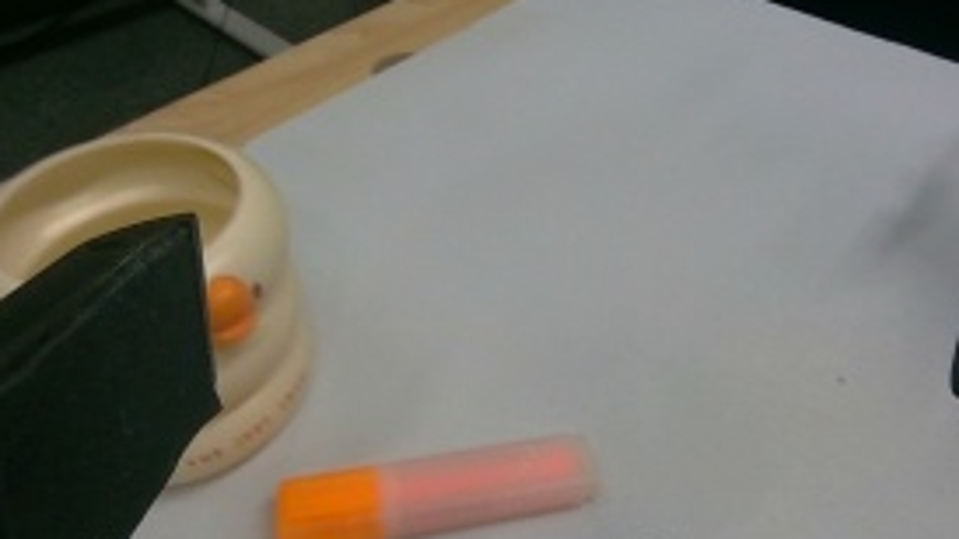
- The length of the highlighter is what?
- Best guess, 11.4 cm.
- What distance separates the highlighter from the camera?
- Approximately 26.8 cm.
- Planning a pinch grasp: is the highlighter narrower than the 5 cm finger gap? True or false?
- True.
